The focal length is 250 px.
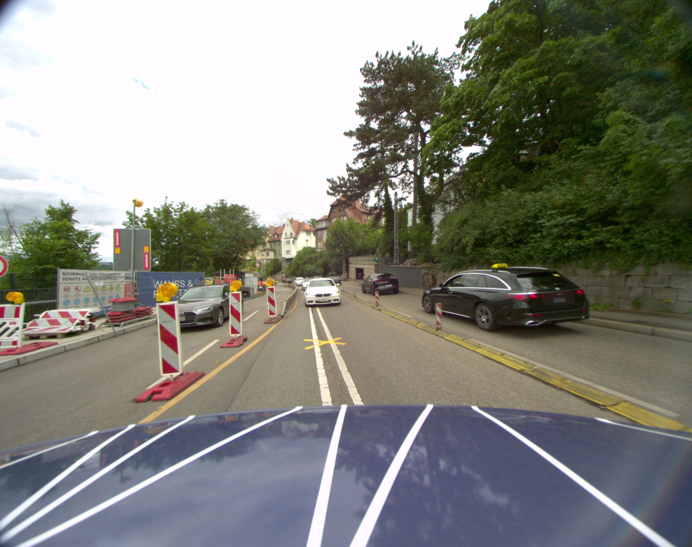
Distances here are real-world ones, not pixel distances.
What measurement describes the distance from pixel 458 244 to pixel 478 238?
1.91 meters

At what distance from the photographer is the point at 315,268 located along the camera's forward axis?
2596 inches

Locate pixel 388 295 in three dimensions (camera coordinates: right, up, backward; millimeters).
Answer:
(2923, -1529, -17250)

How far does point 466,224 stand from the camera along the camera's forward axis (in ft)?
40.2

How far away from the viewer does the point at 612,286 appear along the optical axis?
696cm

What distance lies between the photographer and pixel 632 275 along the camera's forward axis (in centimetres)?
659

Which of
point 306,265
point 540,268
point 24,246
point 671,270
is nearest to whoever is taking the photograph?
point 671,270

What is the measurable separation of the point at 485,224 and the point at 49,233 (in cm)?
1879

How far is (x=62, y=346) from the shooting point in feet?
21.5

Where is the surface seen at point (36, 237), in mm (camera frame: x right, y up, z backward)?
(-12150, 1406, -9964)

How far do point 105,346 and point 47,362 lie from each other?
1.47 meters

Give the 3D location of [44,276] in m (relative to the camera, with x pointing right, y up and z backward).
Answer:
(-11.65, -0.14, -9.78)

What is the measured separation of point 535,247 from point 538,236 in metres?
0.41

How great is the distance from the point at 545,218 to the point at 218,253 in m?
33.2

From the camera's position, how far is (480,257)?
11808 millimetres

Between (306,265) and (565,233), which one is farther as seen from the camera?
(306,265)

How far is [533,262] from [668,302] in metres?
3.67

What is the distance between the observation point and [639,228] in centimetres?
647

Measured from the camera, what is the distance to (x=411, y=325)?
7451 millimetres

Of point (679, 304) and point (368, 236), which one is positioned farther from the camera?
point (368, 236)

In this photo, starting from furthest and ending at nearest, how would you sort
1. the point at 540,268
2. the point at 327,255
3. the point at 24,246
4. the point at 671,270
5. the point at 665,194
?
1. the point at 327,255
2. the point at 24,246
3. the point at 540,268
4. the point at 671,270
5. the point at 665,194

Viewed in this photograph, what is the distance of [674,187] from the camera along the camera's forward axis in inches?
199

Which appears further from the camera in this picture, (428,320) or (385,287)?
(385,287)
